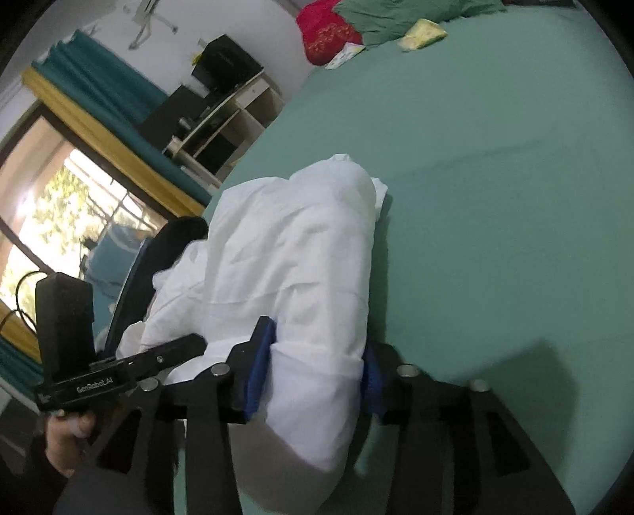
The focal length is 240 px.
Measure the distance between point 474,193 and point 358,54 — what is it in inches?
38.69

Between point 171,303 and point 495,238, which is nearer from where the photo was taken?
point 495,238

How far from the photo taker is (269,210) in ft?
0.393

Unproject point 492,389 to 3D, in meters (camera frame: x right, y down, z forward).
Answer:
(0.063, 0.045, 0.061)

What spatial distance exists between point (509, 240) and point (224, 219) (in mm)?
155

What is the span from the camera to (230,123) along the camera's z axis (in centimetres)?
147.1

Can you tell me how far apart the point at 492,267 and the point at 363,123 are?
0.232 metres

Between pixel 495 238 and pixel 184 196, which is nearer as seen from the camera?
pixel 495 238

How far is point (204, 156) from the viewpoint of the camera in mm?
1431

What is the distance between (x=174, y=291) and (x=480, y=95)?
0.307m

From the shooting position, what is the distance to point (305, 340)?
8.1 cm

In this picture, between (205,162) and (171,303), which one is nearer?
(171,303)

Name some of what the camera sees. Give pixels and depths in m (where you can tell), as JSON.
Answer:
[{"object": "white garment", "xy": [293, 261], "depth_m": 0.099}, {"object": "red pillow", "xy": [328, 28]}, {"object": "desk", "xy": [222, 118], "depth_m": 1.348}]

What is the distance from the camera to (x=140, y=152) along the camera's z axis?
105.4 cm

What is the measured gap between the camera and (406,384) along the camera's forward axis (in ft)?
0.215

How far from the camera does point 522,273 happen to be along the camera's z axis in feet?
0.239

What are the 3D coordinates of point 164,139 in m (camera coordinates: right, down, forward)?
(-0.970, -0.795, 1.212)

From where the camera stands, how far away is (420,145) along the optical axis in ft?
0.522
